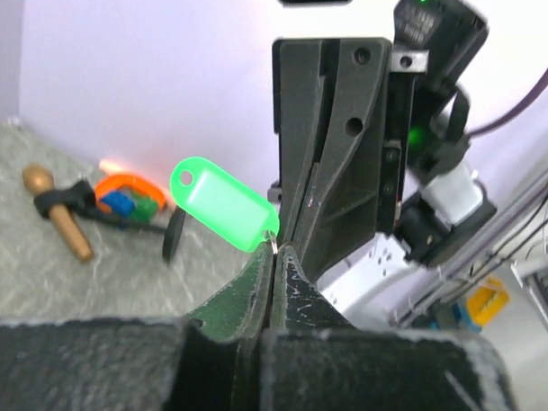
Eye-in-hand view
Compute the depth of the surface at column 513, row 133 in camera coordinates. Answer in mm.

700mm

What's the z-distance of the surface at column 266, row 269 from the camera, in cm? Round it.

11cm

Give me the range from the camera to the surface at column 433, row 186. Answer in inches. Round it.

17in

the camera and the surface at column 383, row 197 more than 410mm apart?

Nope

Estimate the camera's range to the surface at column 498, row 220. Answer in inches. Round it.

28in

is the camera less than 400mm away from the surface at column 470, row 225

Nope

